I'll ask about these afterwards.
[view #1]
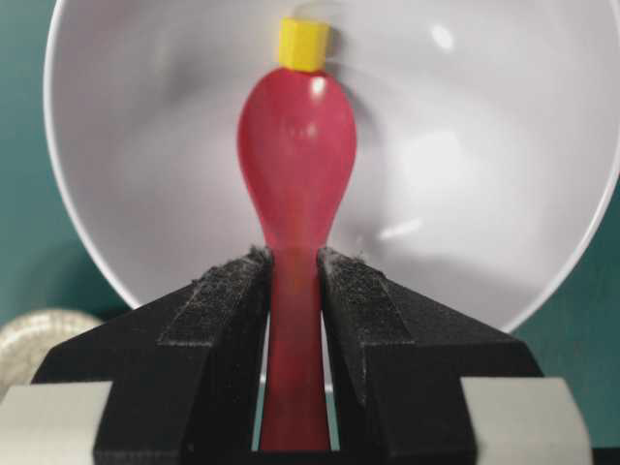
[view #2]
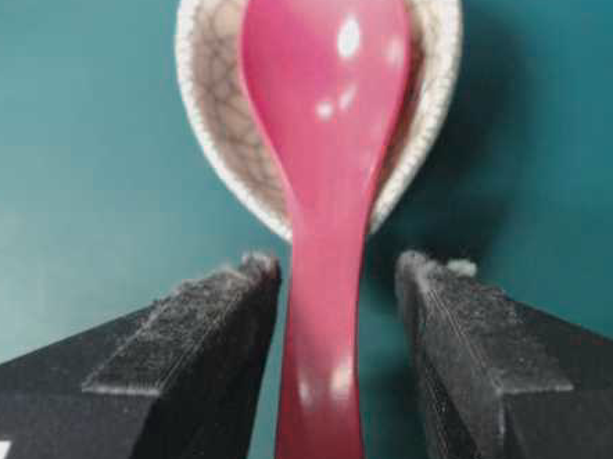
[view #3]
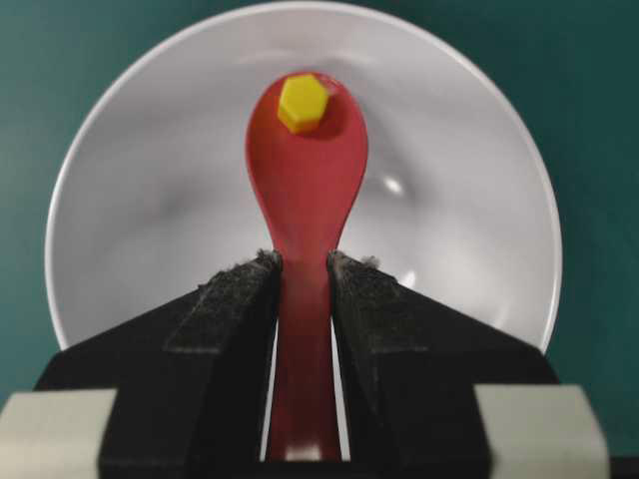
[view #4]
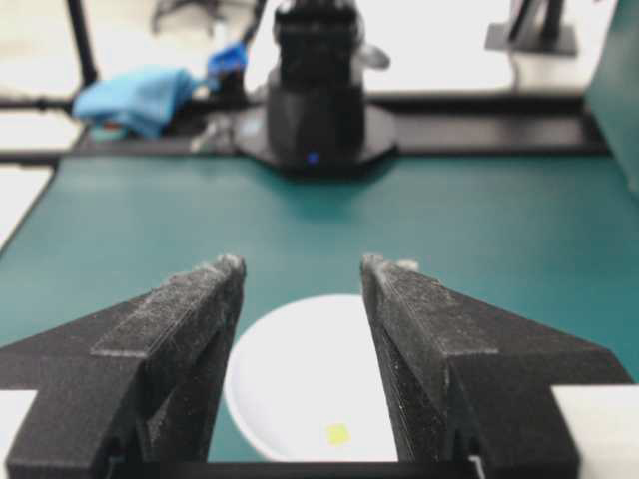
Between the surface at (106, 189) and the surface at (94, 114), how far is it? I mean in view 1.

Looks like 2.1 centimeters.

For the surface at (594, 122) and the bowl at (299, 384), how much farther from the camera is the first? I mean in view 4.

About 40.8 centimeters.

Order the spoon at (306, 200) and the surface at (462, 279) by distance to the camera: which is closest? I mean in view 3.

I'd say the spoon at (306, 200).

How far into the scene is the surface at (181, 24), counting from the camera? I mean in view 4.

Around 315.7 centimeters.

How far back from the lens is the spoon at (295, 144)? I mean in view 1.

Estimated at 18.6 centimeters.

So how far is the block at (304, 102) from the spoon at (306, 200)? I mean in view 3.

Roughly 2.9 centimeters.

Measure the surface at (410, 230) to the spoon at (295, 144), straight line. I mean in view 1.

About 5.6 centimeters, straight-line.

